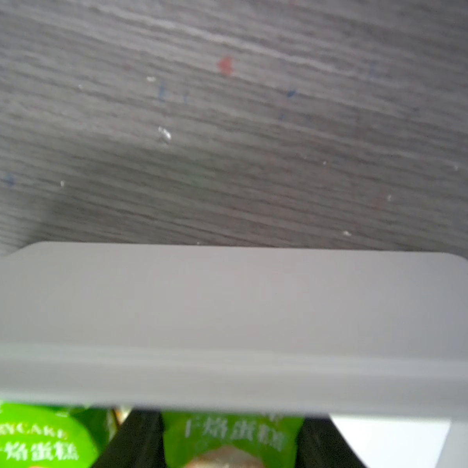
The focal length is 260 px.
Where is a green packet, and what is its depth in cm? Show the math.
Location: (206, 439)
Edges: (163, 439), (296, 439)
Span in pixels = 296 - 163 = 133 px
True span ~ 3.4 cm
Depth = focal length * true span / span in pixels = 260 * 3.4 / 133 = 6.6 cm
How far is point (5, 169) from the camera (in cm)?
9.0
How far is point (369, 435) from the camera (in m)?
0.117
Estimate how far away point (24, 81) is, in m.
0.081
